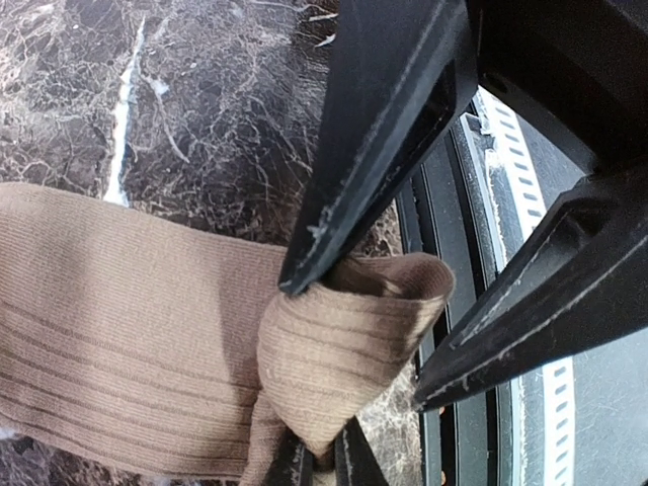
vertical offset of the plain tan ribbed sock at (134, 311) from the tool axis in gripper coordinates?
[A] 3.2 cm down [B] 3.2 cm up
B
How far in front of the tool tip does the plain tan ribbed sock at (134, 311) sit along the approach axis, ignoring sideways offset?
1.3 cm
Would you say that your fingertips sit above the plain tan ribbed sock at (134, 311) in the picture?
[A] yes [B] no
B
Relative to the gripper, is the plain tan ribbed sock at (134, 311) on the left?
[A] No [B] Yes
B
